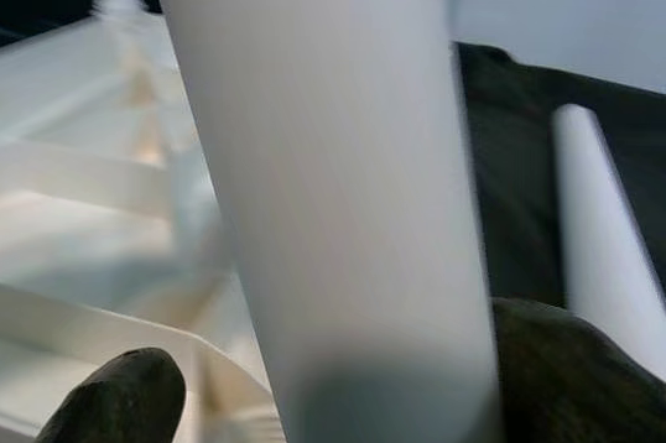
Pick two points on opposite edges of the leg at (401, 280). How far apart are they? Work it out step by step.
Real size ≈ 3.5 cm
Opposite edges: (248, 304), (485, 267)
Size in pixels = √((485 - 248)² + (304 - 267)²) = 240 px
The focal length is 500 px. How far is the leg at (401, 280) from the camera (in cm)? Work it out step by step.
Depth = focal length × real size / size in pixels = 500 × 3.5 / 240 = 7.3 cm
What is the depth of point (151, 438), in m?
0.078
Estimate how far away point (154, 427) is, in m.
0.080
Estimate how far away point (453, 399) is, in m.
0.071
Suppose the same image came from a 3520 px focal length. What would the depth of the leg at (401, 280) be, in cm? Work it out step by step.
Depth = focal length × real size / size in pixels = 3520 × 3.5 / 240 = 51.3 cm
